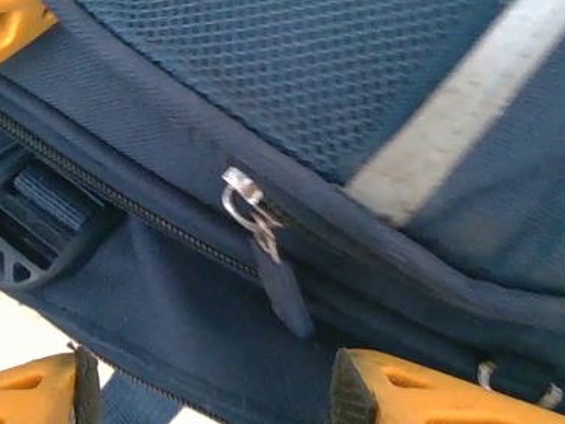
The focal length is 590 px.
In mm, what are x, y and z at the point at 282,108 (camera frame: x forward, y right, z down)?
(85, 0, -15)

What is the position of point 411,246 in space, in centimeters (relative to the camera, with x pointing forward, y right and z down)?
(8.6, 1.8, 0.5)

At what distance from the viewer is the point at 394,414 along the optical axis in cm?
7.5

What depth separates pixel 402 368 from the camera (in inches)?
3.44

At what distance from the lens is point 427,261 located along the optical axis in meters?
0.09

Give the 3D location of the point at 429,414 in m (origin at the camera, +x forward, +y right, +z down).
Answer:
(0.076, 0.018, 0.024)

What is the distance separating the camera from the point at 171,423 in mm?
190

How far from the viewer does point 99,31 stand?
0.09 meters

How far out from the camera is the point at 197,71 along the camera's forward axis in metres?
0.09

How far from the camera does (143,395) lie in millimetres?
188

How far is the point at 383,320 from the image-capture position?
105 mm

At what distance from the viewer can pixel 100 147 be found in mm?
106

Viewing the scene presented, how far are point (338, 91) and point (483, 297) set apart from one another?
3.6 centimetres
